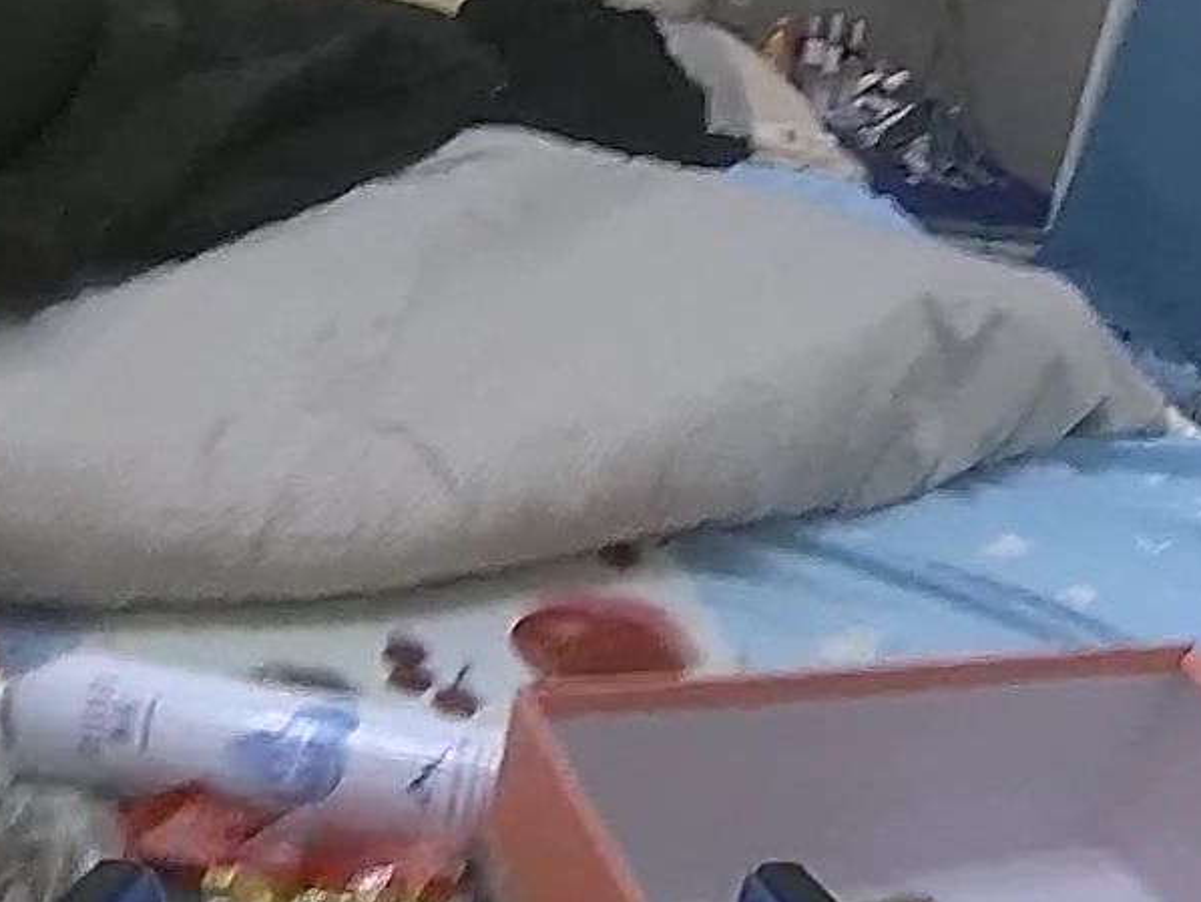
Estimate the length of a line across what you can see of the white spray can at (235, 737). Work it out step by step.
Actual span: about 4.9 cm
Opposite edges: (225, 799), (246, 678)
Span in pixels = sqrt((246 - 225)^2 + (799 - 678)^2) = 123 px
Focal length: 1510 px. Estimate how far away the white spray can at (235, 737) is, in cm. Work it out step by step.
Depth = focal length * actual span / span in pixels = 1510 * 4.9 / 123 = 60.2 cm
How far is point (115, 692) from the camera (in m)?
0.581
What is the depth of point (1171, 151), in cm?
184.3
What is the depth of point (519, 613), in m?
0.768
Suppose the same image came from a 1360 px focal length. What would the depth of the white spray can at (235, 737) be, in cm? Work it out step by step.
Depth = focal length * actual span / span in pixels = 1360 * 4.9 / 123 = 54.2 cm
